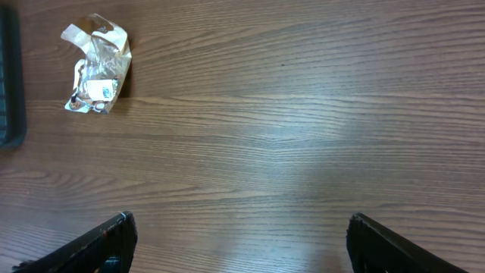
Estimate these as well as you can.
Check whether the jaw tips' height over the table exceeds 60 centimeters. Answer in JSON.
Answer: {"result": false}
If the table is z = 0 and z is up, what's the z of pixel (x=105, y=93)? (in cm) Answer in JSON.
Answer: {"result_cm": 4.4}
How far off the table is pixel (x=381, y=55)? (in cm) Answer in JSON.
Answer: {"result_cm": 0.0}
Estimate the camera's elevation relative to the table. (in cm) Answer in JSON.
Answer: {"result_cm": 41.3}
